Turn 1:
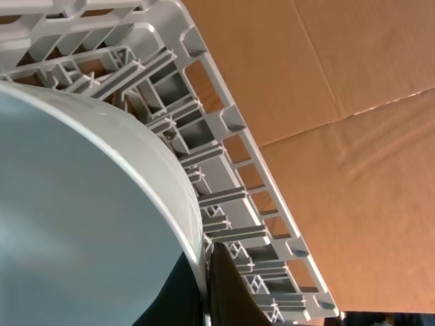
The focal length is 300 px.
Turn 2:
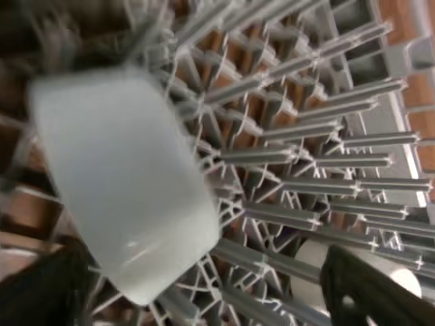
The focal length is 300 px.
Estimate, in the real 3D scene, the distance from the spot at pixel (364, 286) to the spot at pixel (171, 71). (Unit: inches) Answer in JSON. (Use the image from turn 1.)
{"answer_in": 21.8}
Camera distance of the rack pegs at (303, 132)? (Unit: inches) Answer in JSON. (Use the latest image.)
{"answer_in": 10.5}
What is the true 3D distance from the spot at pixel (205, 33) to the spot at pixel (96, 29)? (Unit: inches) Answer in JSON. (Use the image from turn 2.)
{"answer_in": 3.5}
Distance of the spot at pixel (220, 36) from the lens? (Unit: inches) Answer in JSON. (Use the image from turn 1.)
{"answer_in": 19.5}
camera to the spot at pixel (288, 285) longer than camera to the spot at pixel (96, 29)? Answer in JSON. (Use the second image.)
{"answer": true}
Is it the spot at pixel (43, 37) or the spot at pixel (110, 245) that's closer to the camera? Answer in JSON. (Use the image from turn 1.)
{"answer": "spot at pixel (110, 245)"}
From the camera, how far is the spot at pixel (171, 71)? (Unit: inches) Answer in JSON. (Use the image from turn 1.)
{"answer_in": 13.6}
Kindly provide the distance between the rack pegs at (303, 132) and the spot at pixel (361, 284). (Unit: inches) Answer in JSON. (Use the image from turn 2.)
{"answer_in": 7.9}
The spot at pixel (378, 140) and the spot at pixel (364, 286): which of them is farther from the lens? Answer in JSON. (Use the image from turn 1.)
{"answer": "spot at pixel (364, 286)"}
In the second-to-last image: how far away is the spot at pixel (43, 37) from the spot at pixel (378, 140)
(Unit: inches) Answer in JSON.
{"answer_in": 18.2}
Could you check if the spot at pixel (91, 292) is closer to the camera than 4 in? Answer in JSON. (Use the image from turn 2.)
{"answer": false}
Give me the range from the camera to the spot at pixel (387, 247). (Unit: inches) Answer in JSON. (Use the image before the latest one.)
{"answer_in": 21.3}
